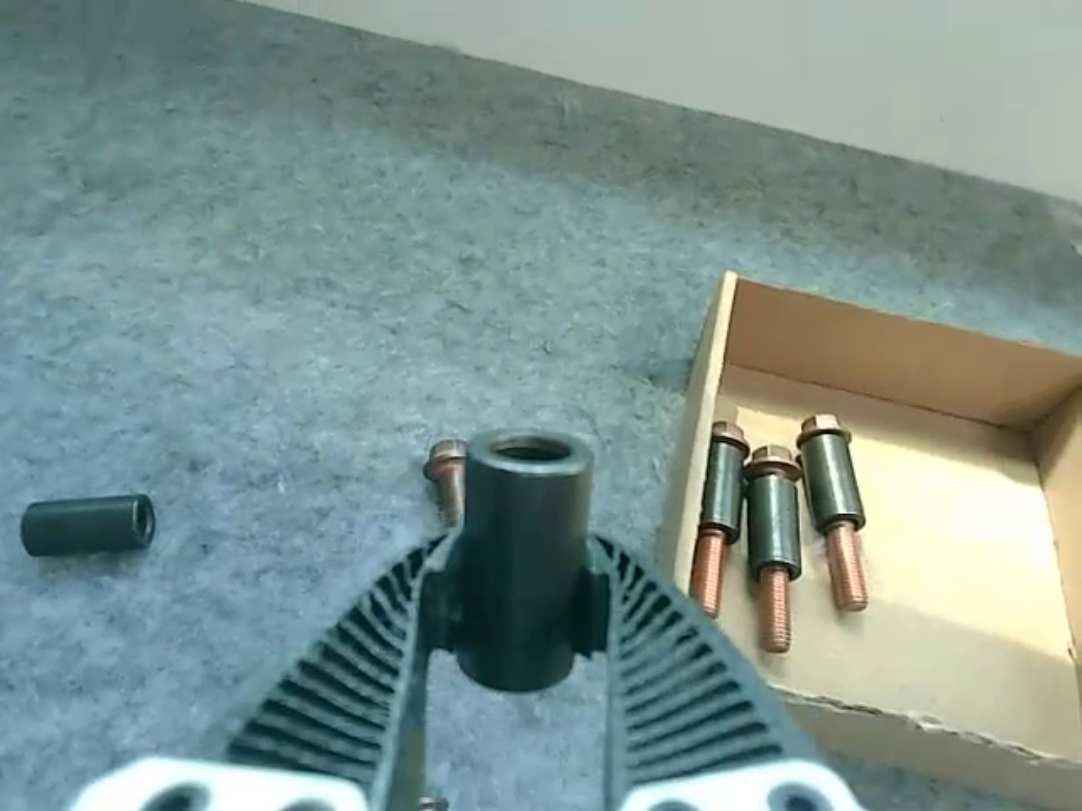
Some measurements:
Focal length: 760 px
**Question:** Which sideways nudge to the copper-tipped bolt @ (445, 468) is the risky one with the copper bolt @ (775, 620) nearby, left or right from the camera's view?
A) right
B) left
**Answer:** A

**Question:** If this photo were turned upside down, would the copper bolt @ (775, 620) show up to the right or left of the copper-tipped bolt @ (445, 468)?
A) right
B) left
**Answer:** B

**Question:** In standard image coordinates, where y grows downward, which of the copper-tipped bolt @ (445, 468) or the copper bolt @ (775, 620) has the larger y value?
A) the copper-tipped bolt
B) the copper bolt
**Answer:** B

